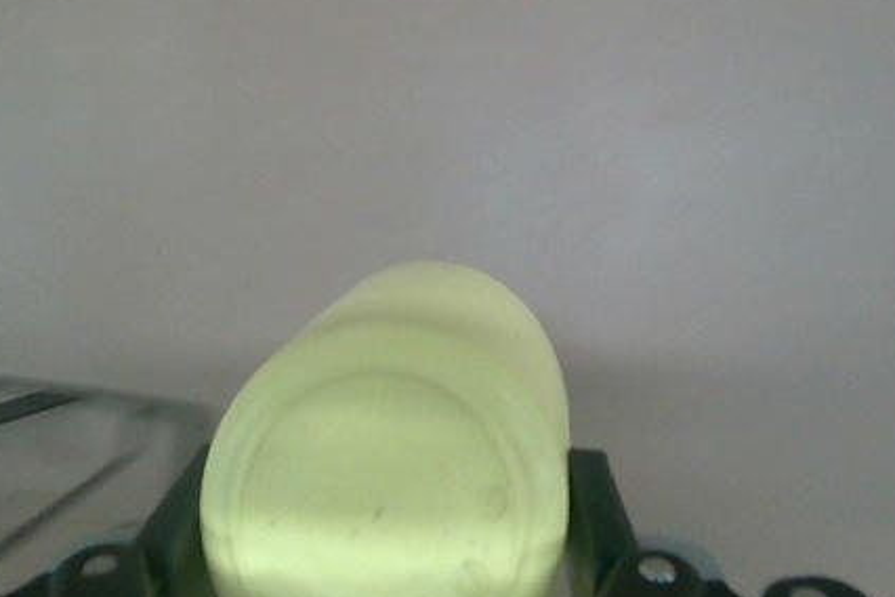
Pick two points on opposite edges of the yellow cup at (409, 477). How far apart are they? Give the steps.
Real span ≈ 5.5 cm
Edge pixels: (204, 477), (566, 477)
Span in the image = 566 - 204 = 362 px
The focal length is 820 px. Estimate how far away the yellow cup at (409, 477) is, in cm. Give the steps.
Distance from the camera = focal length · real span / span in the image = 820 · 5.5 / 362 = 12.5 cm
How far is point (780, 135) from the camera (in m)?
0.35
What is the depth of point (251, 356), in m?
0.37
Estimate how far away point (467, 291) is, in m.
0.21
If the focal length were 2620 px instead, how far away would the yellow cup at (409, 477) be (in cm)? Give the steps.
Distance from the camera = focal length · real span / span in the image = 2620 · 5.5 / 362 = 39.8 cm
